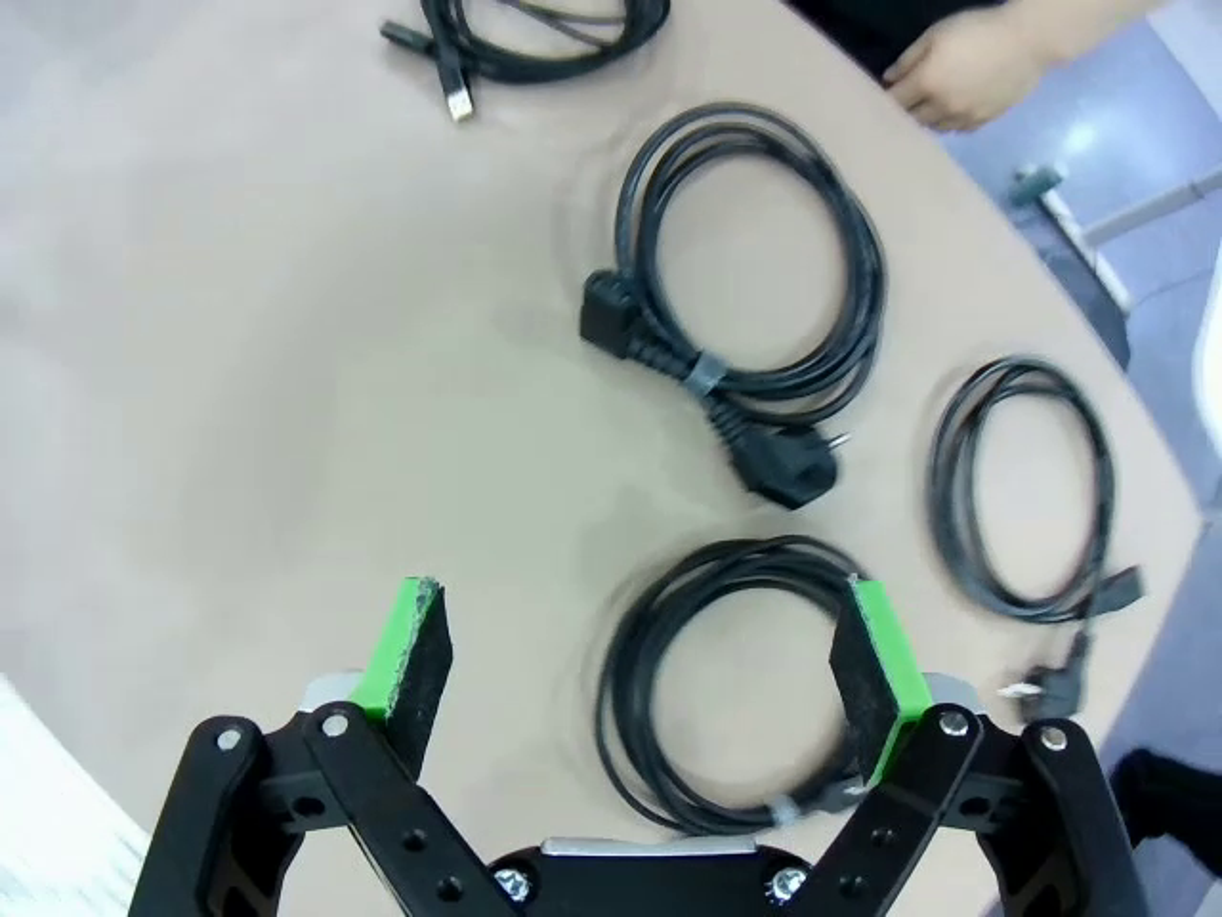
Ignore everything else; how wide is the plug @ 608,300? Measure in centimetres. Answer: 2.4
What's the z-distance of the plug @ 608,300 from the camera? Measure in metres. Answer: 0.280
